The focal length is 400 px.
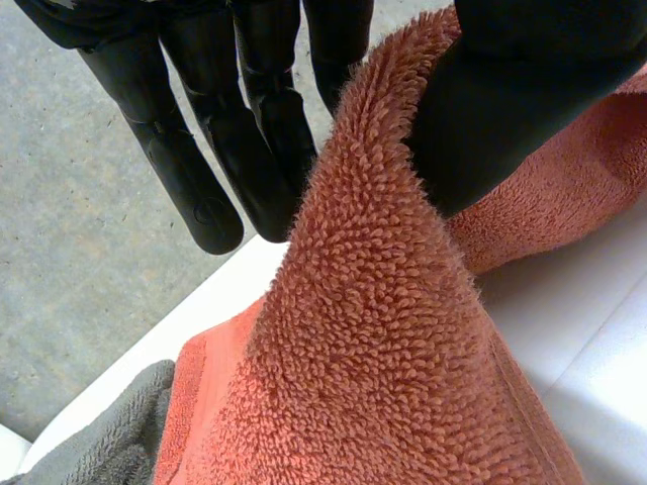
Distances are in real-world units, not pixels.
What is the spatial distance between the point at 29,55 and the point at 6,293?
1.047ft

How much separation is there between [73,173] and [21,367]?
0.287 meters

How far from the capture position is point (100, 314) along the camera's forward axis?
0.587 meters

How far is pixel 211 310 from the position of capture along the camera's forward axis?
486mm

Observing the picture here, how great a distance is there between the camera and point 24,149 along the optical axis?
522mm

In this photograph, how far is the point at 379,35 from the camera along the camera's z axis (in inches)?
26.78

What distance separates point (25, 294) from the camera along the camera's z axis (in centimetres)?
54.8

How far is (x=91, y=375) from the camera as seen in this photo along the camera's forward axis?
1.952 feet

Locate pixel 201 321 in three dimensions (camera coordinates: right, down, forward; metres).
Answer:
(-0.148, 0.092, 0.477)

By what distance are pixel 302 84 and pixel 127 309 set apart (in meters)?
0.449

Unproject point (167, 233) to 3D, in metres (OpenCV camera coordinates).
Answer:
(-0.240, -0.018, 0.605)

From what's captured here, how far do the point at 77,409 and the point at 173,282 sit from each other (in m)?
0.212

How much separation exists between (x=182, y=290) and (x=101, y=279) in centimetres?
11.5

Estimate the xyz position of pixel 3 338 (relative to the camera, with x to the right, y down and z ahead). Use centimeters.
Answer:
(-44.6, 13.0, 54.7)

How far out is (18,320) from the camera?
550 mm

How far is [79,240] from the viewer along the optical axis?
1.845 ft

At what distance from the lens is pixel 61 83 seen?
52.6 cm

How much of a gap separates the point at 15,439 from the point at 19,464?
0.048m
